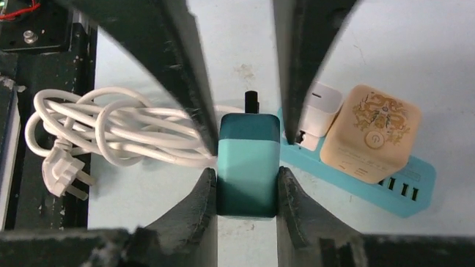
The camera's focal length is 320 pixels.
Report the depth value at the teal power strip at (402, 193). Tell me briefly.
Maybe 28 cm.
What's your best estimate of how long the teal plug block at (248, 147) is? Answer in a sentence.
I make the teal plug block at (248, 147) about 4 cm.
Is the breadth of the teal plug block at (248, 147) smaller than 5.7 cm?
yes
